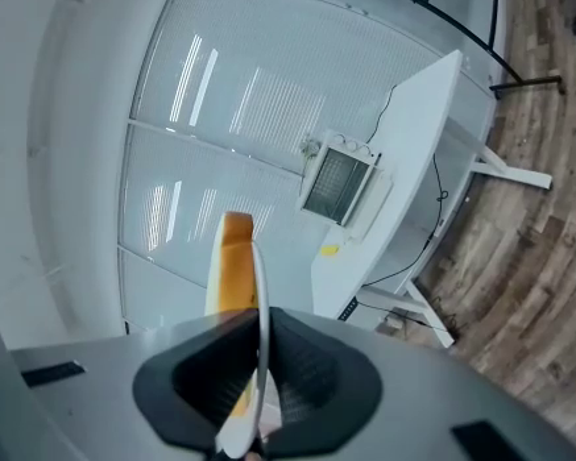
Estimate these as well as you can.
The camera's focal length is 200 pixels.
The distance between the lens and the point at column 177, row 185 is one hundred twenty-four centimetres.
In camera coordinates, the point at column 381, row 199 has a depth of seventy-two centimetres.
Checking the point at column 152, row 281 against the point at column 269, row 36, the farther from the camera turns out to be the point at column 152, row 281.
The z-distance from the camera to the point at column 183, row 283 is one hundred fifty-eight centimetres.
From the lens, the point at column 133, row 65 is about eighty-eight centimetres away.
